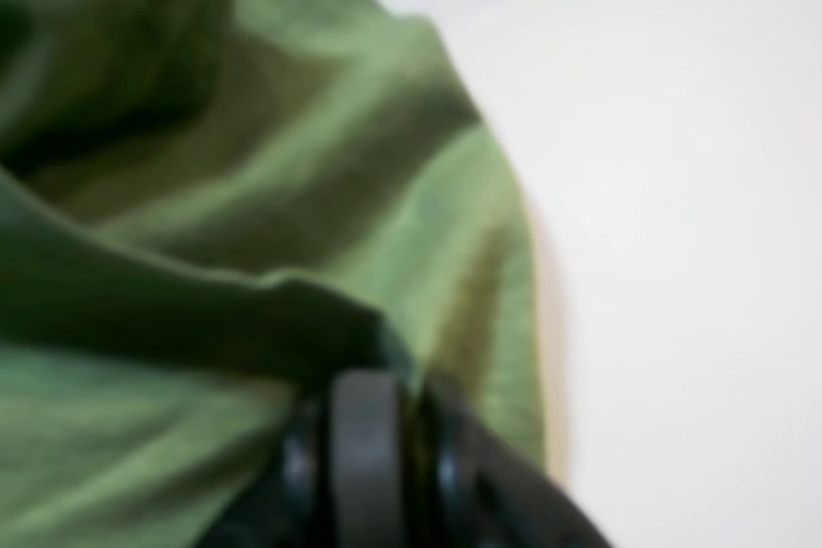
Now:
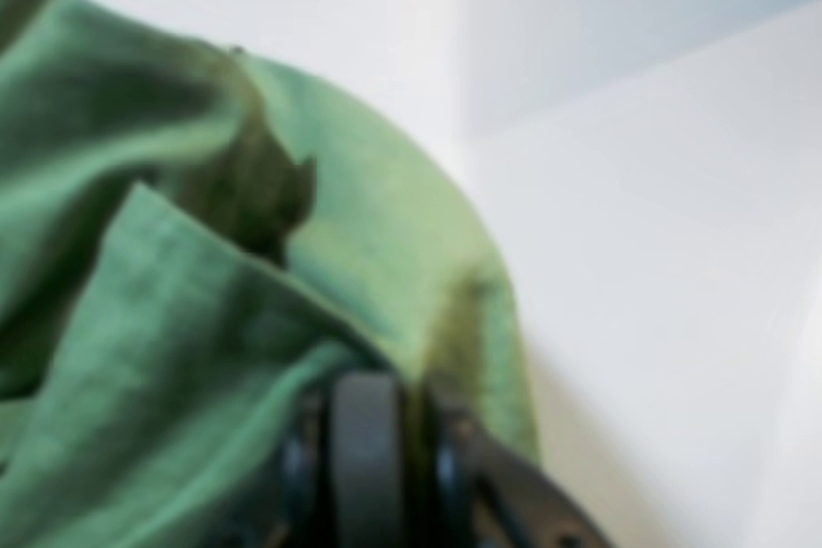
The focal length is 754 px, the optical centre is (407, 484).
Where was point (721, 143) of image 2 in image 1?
out of view
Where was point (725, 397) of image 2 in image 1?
out of view
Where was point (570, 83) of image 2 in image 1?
out of view
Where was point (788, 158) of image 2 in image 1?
out of view
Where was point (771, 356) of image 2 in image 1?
out of view
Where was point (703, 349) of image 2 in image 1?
out of view
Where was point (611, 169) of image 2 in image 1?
out of view
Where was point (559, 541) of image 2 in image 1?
on the gripper
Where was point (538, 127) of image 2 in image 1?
out of view
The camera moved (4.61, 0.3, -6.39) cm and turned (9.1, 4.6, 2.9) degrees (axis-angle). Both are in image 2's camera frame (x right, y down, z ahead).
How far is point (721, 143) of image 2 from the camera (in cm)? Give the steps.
Match in image 1: out of view, so can't triangulate
Depth by eye ≈ 25.6 cm
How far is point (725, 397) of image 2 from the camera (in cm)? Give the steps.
Match in image 1: out of view, so can't triangulate
Depth by eye ≈ 23.2 cm
